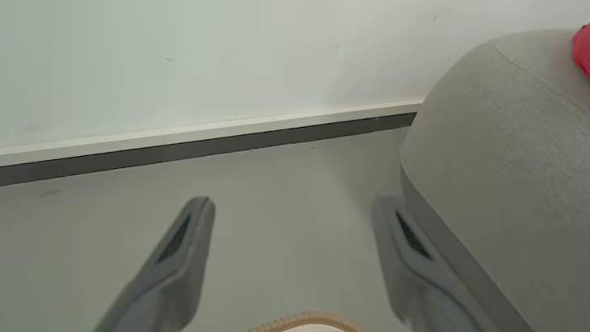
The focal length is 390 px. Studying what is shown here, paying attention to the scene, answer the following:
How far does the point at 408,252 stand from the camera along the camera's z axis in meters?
0.084

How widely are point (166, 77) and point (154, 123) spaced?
86 mm

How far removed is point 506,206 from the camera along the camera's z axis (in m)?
0.467

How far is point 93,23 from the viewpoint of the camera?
0.503 metres

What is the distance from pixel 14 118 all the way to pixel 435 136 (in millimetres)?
598

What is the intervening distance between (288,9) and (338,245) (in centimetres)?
38.1

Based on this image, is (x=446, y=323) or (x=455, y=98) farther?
(x=455, y=98)

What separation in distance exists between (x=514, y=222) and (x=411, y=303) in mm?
449

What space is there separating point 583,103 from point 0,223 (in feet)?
2.506

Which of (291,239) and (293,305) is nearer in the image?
(293,305)

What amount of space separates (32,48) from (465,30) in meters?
0.751

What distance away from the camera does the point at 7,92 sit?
512 mm

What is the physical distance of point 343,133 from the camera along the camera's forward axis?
84.8 centimetres

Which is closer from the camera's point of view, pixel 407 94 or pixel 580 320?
pixel 580 320

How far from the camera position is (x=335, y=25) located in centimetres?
66.1

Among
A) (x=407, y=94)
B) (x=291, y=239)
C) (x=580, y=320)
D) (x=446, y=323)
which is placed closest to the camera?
(x=446, y=323)

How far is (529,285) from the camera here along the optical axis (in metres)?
0.453

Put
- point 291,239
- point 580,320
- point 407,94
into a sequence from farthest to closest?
point 407,94
point 291,239
point 580,320

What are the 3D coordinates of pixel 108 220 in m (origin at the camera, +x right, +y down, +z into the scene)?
(-0.286, 0.084, 0.588)

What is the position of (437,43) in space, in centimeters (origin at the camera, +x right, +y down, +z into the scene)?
(28.3, -24.3, 78.5)

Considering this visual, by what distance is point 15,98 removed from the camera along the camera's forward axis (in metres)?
0.521

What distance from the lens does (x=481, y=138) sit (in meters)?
0.491

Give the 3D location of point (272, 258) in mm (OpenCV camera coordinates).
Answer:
(-35, 143, 597)
